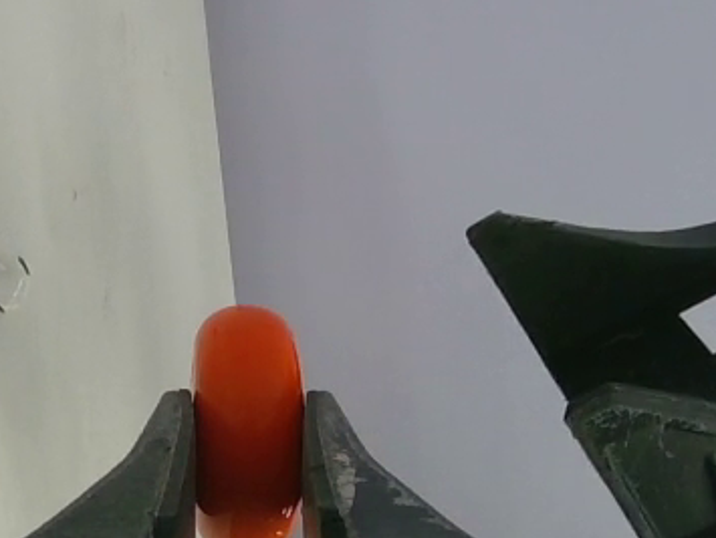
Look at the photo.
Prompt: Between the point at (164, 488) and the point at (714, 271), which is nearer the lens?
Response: the point at (164, 488)

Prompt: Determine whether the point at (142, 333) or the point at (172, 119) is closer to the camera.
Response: the point at (142, 333)

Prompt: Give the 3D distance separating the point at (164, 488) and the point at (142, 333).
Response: approx. 36.0 cm

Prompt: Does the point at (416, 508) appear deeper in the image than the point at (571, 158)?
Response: no

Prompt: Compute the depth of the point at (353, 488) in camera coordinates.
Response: approx. 9.6 cm

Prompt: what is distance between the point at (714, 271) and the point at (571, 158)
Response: approx. 53.4 cm

